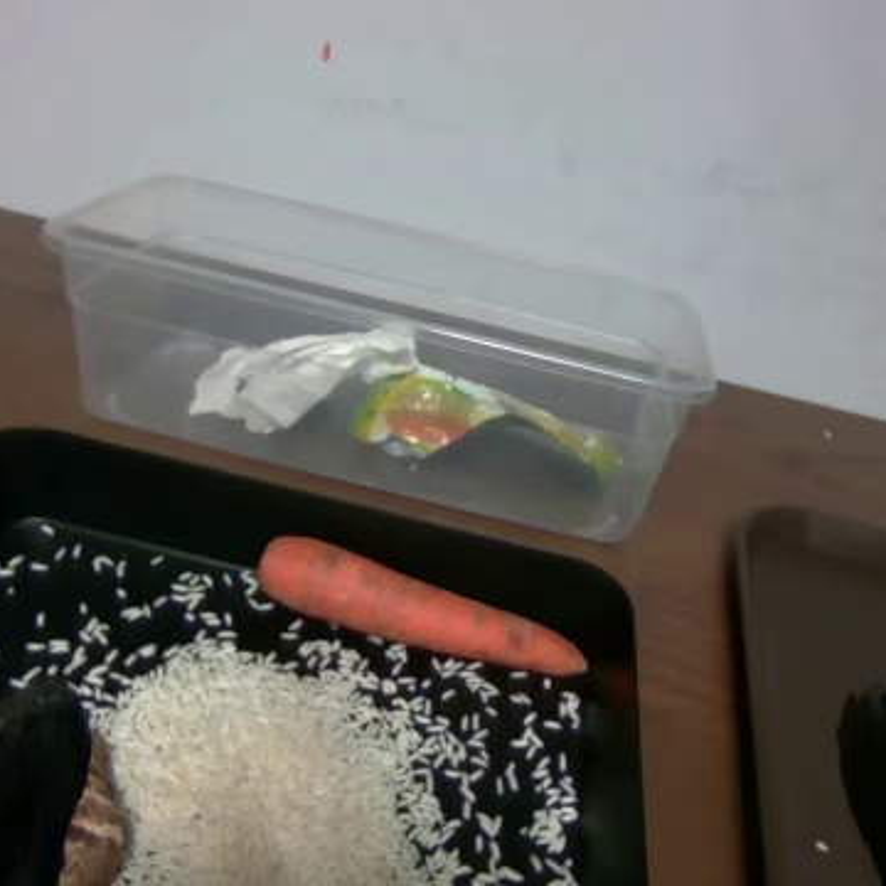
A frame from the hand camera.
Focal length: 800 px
How far forward, along the gripper's axis, is the black tray at x=25, y=483 from the tips of the jaws?
=> 21.7 centimetres.
Is the black tray at x=25, y=483 left or right of the robot hand?
=> Left.
